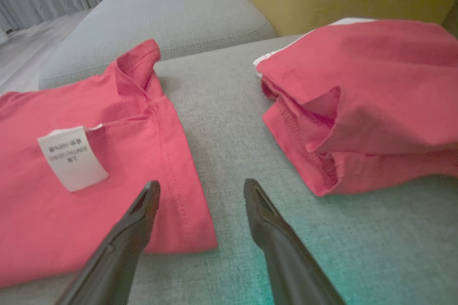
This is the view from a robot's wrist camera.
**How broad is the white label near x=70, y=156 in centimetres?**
It's about 2.4 cm across.

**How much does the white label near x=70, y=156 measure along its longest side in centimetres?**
Estimated 3.7 cm.

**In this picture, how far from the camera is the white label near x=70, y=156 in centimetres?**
Maybe 11.3 cm.

